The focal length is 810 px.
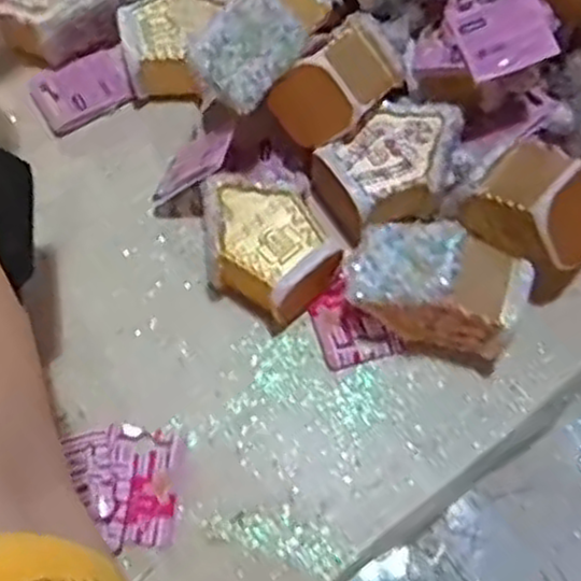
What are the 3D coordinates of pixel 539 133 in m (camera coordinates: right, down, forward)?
(0.146, -0.093, 0.490)

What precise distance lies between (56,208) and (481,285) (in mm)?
254

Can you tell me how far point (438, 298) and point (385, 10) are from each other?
18.0 cm

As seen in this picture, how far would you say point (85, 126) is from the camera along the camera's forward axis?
1.680ft

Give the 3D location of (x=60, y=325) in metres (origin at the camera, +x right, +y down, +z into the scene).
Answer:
(-0.135, 0.021, 0.464)

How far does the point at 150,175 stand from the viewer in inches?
19.62

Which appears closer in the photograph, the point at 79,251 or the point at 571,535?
the point at 571,535

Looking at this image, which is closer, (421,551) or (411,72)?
(421,551)

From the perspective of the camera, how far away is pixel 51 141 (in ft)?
1.67

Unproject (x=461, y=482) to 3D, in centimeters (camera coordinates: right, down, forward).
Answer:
(8.8, 10.0, 43.6)

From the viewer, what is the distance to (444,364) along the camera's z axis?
46.1 cm

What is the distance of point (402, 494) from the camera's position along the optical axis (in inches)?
17.11

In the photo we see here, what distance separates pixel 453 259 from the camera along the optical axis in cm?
40.3

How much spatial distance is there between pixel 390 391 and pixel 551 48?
203 millimetres

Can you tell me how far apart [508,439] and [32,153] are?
0.33 metres

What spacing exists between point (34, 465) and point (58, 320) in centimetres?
21.0

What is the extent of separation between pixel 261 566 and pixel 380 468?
8.1 centimetres

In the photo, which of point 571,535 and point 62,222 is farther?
point 62,222

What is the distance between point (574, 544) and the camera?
42.7 centimetres

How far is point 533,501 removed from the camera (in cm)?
43.3

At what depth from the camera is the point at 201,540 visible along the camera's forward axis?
42.6 cm
